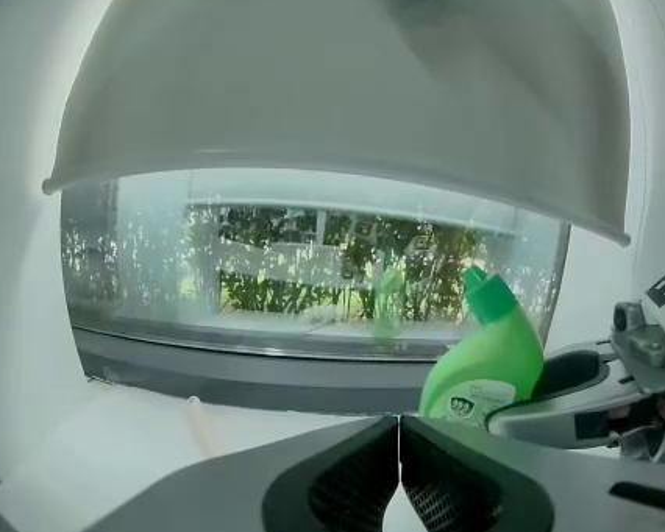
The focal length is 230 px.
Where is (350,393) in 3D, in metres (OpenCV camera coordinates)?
(0.019, 0.189, 0.319)

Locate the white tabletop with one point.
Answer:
(135, 445)

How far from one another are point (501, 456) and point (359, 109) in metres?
0.239

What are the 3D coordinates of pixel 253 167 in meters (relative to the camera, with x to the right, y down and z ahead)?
(-0.072, -0.087, 0.213)

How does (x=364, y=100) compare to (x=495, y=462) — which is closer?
(x=495, y=462)

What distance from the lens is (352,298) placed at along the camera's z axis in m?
0.507

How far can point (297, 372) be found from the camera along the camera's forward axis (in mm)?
360

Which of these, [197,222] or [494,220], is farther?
[197,222]

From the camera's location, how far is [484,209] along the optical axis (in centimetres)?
43.6

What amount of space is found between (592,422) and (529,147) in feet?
0.798

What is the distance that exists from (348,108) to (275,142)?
67 millimetres

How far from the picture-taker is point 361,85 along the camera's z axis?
17.8 cm

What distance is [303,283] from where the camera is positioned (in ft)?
1.687

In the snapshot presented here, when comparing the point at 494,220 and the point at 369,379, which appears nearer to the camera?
the point at 369,379

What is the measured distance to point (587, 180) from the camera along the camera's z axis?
0.544 ft

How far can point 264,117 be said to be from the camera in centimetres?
19.3

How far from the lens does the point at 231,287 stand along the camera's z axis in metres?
0.534

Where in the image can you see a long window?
(306, 273)

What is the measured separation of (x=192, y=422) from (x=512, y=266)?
676 millimetres
